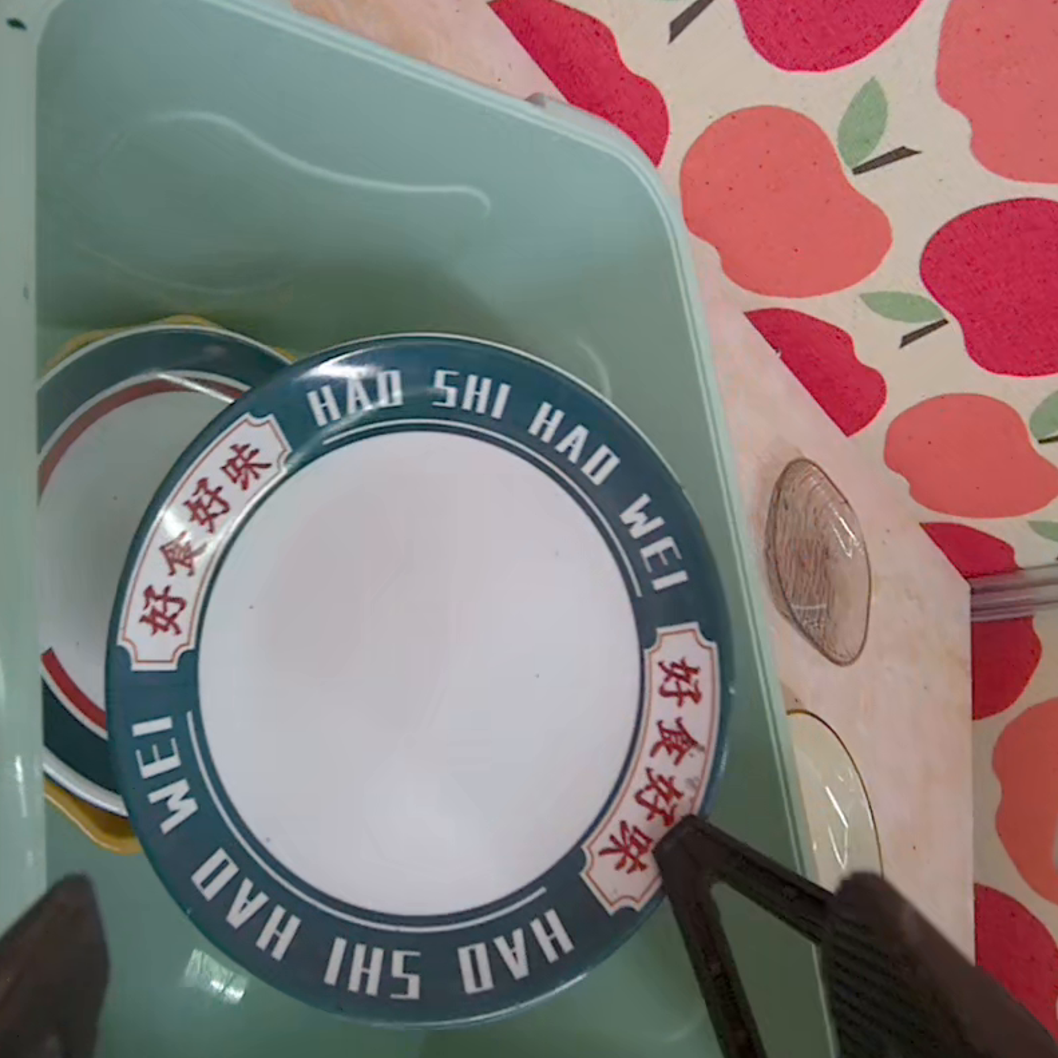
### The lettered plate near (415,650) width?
6.9 inches.

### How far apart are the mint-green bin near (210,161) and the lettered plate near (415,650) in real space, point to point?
6.1 inches.

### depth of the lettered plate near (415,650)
10.4 inches.

